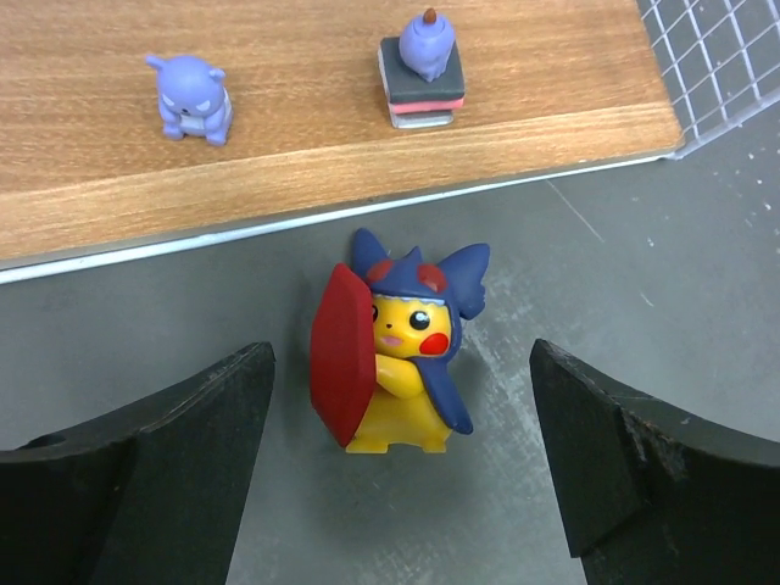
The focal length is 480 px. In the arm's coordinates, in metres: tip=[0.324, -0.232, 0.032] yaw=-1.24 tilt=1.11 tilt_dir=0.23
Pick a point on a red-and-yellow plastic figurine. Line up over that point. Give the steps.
Red-and-yellow plastic figurine: pixel (385, 332)
Spot straight below the gripper: (399, 354)
Gap right in the picture ≈ -0.007 m
Gap up in the picture ≈ 0.004 m
Picture right, in the arm's axes = (cos(yaw), sin(yaw)) = (cos(-1.24), sin(-1.24)) = (0.325, -0.946)
Picture up, in the arm's axes = (-sin(yaw), cos(yaw)) = (0.946, 0.325)
Move = gap right × picture right + gap up × picture up = -0.007 × (0.325, -0.946) + 0.004 × (0.946, 0.325) = (0.002, 0.008) m
Goal = tip + move = (0.324, -0.232) + (0.002, 0.008) = (0.326, -0.224) m
Length of the move = √(0.002² + 0.008²) = 0.008 m
Already lined up (within 0.02 m)? 0.008 < 0.02, so yes
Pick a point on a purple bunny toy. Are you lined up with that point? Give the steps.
Purple bunny toy: pixel (193, 102)
Spot straight below the gripper: (399, 354)
Gap right in the picture ≈ -0.063 m
Gap up in the picture ≈ 0.067 m
Picture right, in the arm's axes = (cos(yaw), sin(yaw)) = (cos(-1.24), sin(-1.24)) = (0.325, -0.946)
Picture up, in the arm's axes = (-sin(yaw), cos(yaw)) = (0.946, 0.325)
Move = gap right × picture right + gap up × picture up = -0.063 × (0.325, -0.946) + 0.067 × (0.946, 0.325) = (0.043, 0.081) m
Goal = tip + move = (0.324, -0.232) + (0.043, 0.081) = (0.367, -0.151) m
Length of the move = √(0.043² + 0.081²) = 0.092 m
Lined up (within 0.02 m)? 0.092 ≥ 0.02, so no
